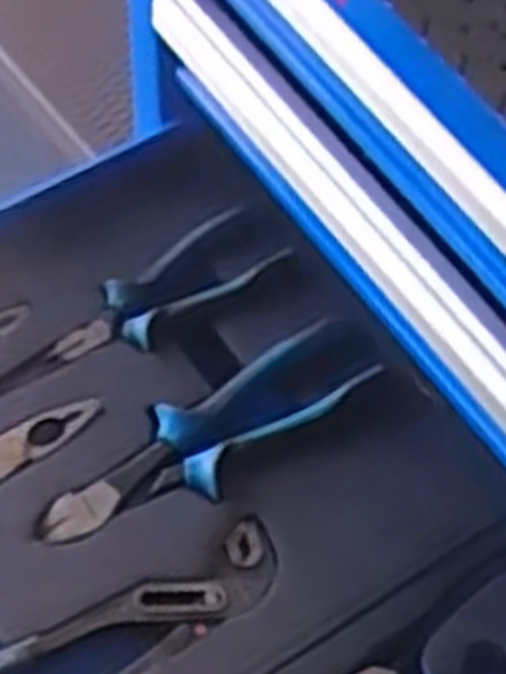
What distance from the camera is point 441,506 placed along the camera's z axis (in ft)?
2.018

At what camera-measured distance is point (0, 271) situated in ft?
2.217

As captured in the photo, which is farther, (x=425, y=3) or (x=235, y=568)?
(x=235, y=568)

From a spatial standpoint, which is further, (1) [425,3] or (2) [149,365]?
(2) [149,365]

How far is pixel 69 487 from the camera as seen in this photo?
613mm

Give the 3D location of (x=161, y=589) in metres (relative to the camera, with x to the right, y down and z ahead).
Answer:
(-0.045, 0.122, 0.584)

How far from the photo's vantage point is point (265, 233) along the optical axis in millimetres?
692

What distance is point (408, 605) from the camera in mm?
589

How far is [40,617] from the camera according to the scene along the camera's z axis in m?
0.574

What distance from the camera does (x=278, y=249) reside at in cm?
68.7

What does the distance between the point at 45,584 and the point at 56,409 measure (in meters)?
0.097

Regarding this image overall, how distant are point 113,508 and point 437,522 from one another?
163 millimetres

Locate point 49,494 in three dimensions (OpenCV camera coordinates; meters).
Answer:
(-0.102, 0.079, 0.612)

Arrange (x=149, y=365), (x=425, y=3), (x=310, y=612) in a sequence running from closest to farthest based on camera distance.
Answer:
(x=425, y=3)
(x=310, y=612)
(x=149, y=365)

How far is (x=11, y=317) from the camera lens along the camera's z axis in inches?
26.25

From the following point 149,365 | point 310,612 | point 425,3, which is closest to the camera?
point 425,3

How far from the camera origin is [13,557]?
595 millimetres

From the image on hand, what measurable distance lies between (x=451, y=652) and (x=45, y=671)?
0.195 meters

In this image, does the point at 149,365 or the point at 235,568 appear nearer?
the point at 235,568

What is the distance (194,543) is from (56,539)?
6.8 centimetres

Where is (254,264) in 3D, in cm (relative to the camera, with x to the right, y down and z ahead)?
(0.1, -4.0, 68.4)

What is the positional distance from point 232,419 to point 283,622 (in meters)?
0.112

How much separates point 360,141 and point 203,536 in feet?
0.712
